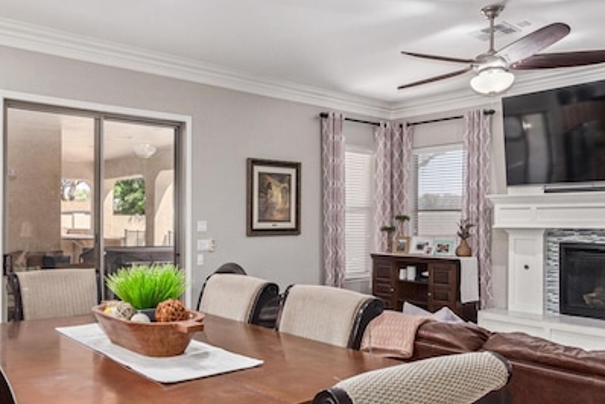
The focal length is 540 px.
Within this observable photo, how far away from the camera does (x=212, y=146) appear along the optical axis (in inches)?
208

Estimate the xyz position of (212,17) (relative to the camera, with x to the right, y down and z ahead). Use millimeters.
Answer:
(-674, -1359, 3968)

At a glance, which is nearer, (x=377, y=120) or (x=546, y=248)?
(x=546, y=248)

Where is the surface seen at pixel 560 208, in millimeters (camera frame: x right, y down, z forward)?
(2496, 73, 5584)

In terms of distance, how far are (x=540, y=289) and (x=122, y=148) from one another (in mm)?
4351

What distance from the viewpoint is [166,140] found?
4.99m

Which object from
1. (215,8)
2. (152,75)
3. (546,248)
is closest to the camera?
(215,8)

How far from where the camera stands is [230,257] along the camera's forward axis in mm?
5391

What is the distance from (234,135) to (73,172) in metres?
1.72

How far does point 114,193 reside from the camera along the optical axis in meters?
4.60

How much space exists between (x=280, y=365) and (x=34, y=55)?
3.52 m

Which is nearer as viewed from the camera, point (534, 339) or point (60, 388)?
point (60, 388)

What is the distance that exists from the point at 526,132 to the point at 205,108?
3289mm

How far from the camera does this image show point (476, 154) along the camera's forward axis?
6.22 metres

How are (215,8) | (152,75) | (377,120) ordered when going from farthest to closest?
(377,120) → (152,75) → (215,8)

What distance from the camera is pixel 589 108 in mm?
5426

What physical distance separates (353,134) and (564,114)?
228 cm

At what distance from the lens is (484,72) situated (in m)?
3.64

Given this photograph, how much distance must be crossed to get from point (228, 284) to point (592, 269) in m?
4.18

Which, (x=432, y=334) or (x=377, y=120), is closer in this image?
(x=432, y=334)

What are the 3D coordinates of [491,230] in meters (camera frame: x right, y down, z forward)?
(2.06, 0.32, 6.20)

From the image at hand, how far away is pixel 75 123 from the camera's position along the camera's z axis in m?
4.36

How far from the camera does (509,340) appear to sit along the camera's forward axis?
224cm
